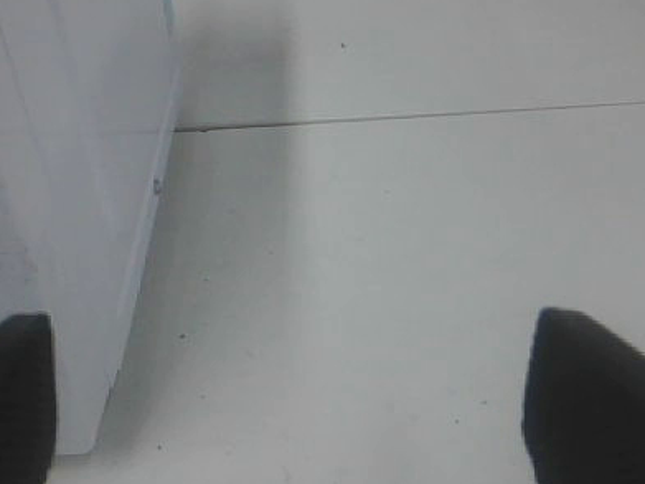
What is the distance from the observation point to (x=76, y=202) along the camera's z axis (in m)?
0.308

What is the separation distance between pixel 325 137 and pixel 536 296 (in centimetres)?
17.6

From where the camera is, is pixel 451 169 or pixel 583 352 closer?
pixel 583 352

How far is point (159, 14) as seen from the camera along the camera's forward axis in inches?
18.92

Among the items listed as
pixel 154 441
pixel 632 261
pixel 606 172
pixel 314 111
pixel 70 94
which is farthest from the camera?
pixel 314 111

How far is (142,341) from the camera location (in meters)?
0.396

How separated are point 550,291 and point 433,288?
0.056 metres

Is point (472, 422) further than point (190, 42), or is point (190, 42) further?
point (190, 42)

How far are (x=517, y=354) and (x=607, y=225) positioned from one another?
0.110 metres

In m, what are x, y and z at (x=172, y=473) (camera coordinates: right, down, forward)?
(-0.061, 0.092, 0.341)

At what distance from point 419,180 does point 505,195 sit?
49 mm

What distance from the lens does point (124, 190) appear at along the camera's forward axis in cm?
38.0

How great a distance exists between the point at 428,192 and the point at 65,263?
0.240m

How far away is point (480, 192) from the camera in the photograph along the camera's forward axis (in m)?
0.474

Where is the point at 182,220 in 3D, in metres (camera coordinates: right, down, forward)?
(-0.079, -0.012, 0.464)

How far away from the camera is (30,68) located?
0.262 m

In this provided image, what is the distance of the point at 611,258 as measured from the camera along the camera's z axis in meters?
0.431

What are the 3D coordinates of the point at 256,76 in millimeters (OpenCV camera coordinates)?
(-47, -118, 581)

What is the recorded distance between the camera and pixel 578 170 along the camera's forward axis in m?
0.488

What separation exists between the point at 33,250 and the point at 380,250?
0.705 ft

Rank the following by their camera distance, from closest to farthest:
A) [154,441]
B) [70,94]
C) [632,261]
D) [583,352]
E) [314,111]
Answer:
1. [583,352]
2. [70,94]
3. [154,441]
4. [632,261]
5. [314,111]

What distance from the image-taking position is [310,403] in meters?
0.366

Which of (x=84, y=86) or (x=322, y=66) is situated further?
(x=322, y=66)
